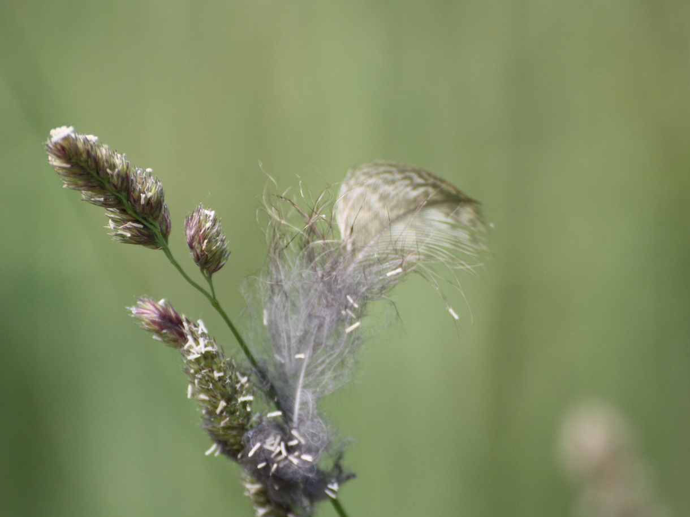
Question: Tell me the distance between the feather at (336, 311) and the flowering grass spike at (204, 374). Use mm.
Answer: around 22 millimeters

